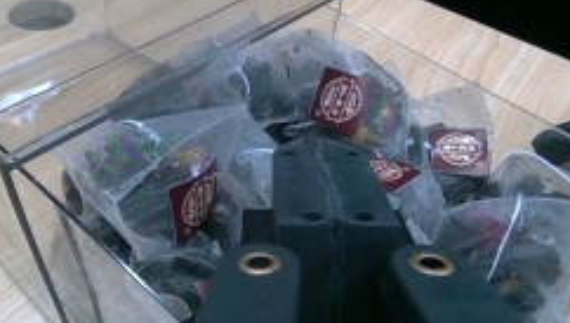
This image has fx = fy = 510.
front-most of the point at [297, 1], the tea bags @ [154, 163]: The tea bags @ [154, 163]
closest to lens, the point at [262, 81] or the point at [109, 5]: The point at [262, 81]
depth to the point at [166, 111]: 15.7 cm
